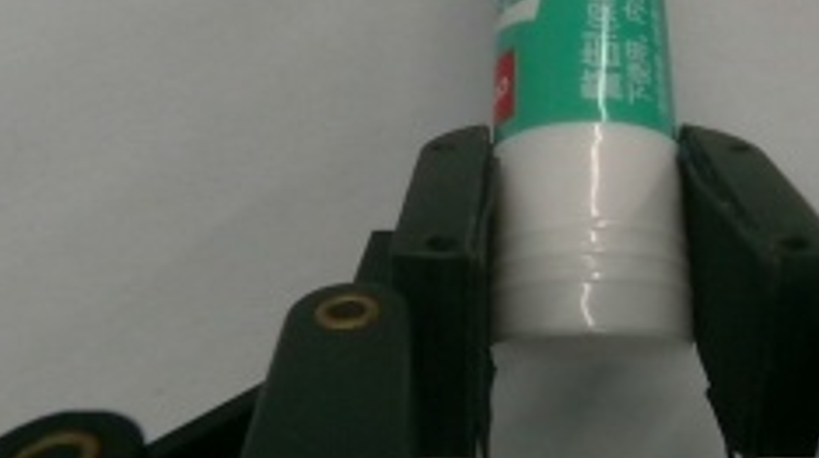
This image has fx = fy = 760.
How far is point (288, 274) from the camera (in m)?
0.128
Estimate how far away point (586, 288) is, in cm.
7.6
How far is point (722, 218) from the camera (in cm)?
7.6
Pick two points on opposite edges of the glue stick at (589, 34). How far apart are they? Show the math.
Physical size ≈ 2.0 cm
Endpoints: (498, 34), (666, 34)
Size in pixels = 666 - 498 = 168 px
